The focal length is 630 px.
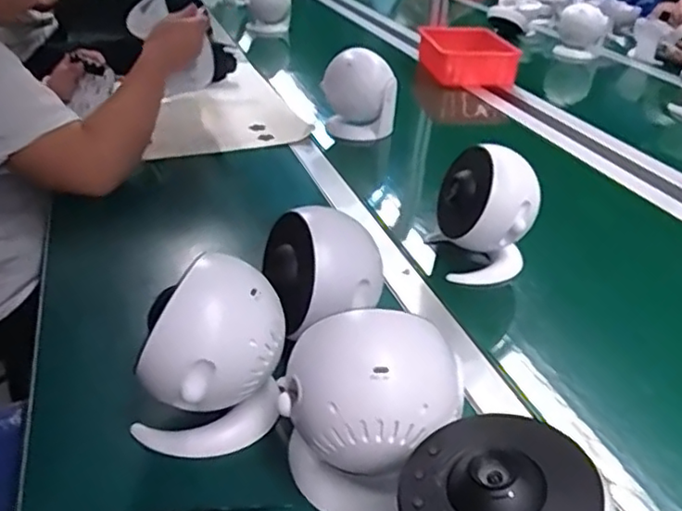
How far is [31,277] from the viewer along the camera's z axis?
35.48 inches

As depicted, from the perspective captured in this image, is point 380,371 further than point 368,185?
No

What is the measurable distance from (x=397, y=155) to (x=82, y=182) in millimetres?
1075

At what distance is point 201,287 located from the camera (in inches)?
17.13

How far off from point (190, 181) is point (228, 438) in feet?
1.775

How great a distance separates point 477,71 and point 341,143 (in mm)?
445

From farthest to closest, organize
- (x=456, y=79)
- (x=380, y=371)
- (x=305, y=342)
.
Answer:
1. (x=456, y=79)
2. (x=305, y=342)
3. (x=380, y=371)

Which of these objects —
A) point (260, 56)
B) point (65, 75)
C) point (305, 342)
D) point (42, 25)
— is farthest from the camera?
point (42, 25)

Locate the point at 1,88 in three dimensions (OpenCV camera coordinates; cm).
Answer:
(-42.5, -21.0, 78.5)

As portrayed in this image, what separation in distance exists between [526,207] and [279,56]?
50.49 inches

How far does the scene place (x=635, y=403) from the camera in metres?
1.482

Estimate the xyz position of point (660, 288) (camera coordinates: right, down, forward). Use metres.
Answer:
(0.758, 0.078, 1.488)

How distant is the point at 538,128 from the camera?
1.403m

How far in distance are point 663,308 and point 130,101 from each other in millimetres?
1279

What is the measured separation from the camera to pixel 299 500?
435mm

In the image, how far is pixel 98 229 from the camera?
809mm

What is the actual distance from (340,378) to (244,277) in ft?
0.358

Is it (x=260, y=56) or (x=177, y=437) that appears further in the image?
(x=260, y=56)

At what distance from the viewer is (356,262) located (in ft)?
1.733

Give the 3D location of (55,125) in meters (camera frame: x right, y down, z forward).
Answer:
(-0.363, -0.165, 0.795)

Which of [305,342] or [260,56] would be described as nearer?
[305,342]

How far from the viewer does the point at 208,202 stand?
93.6cm

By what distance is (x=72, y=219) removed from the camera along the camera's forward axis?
78.0cm
